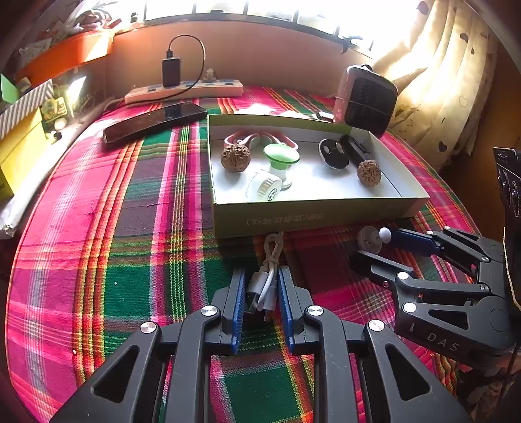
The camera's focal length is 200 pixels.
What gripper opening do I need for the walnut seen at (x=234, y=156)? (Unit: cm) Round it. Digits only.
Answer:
3
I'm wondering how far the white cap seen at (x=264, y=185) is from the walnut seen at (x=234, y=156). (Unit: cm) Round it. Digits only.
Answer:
5
